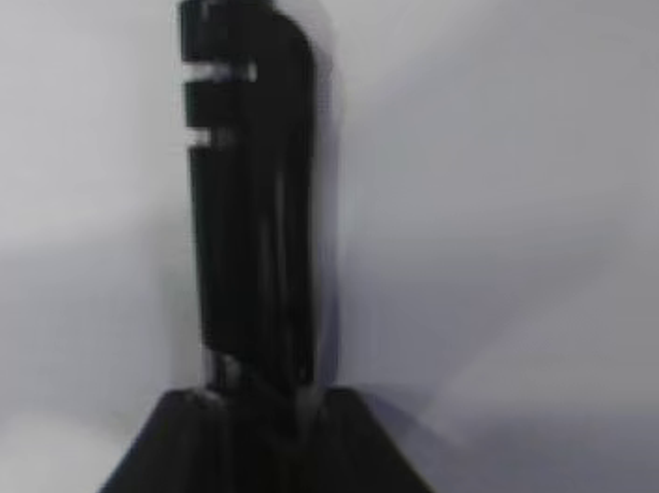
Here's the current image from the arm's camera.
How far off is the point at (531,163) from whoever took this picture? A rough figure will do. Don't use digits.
one hundred seventeen millimetres
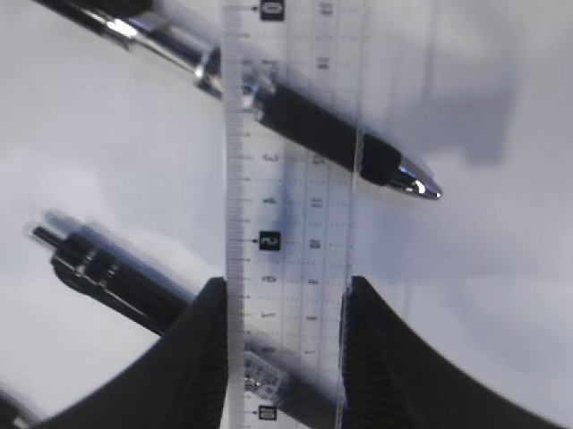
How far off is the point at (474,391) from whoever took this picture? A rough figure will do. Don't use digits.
sixty-eight millimetres
